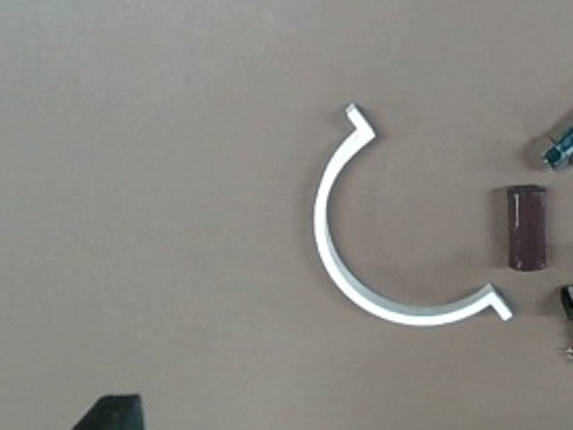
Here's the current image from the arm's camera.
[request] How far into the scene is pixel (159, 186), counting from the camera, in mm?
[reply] 640
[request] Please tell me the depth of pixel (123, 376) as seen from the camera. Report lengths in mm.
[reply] 678
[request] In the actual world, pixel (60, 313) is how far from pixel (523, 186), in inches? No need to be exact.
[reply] 14
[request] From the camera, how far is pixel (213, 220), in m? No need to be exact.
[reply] 0.64
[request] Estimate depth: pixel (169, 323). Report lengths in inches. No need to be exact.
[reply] 26
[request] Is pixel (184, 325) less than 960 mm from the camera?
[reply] yes
